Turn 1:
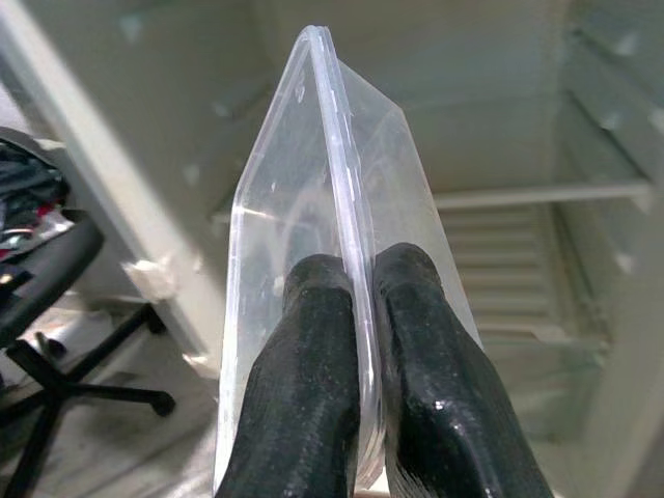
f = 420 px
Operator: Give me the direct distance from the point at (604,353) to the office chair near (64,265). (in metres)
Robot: 0.91
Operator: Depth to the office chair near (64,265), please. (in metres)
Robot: 0.84
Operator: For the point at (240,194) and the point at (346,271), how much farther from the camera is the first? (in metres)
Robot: 0.14
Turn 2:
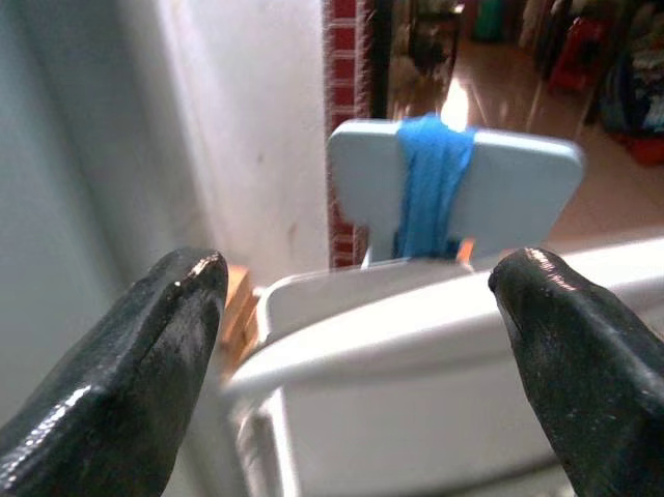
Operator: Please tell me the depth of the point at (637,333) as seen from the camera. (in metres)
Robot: 0.07
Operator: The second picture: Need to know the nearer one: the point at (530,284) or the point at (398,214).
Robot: point at (530,284)
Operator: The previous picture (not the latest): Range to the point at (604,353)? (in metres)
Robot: 0.41
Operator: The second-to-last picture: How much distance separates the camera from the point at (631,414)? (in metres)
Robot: 0.37
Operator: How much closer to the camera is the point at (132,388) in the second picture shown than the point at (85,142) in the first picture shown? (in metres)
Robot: 0.24
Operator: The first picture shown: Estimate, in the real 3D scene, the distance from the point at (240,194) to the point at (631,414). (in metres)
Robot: 0.39
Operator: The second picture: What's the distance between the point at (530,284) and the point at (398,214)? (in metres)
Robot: 0.61
